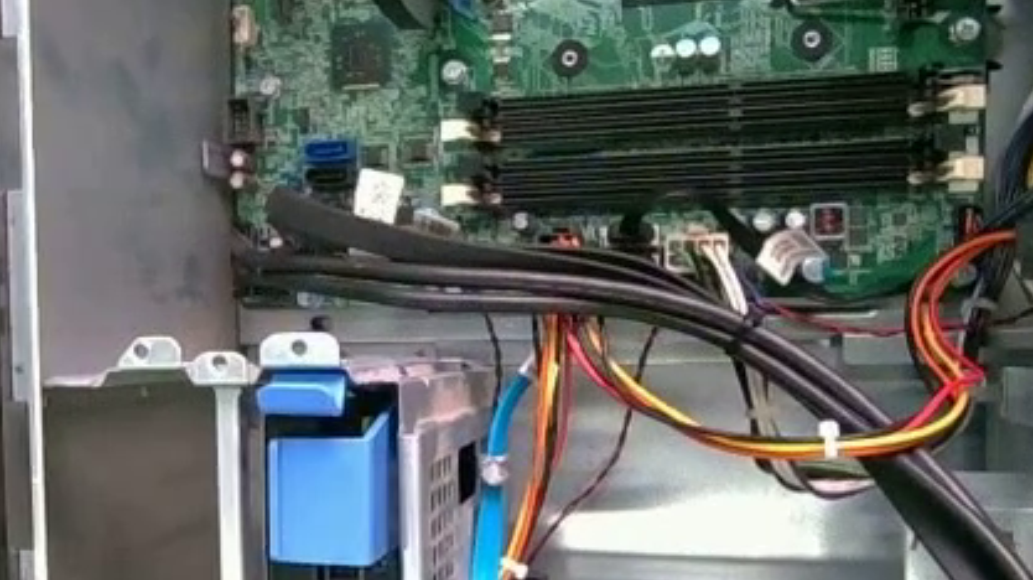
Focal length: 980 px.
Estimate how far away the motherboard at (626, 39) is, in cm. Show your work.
Actual span ≈ 24.3 cm
Edges: (233, 33), (986, 46)
Span in the image = √((986 − 233)² + (46 − 33)²) = 753 px
Depth = focal length × actual span / span in the image = 980 × 24.3 / 753 = 31.6 cm
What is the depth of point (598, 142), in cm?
31.8
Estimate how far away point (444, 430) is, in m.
0.243
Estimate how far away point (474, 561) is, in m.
0.272
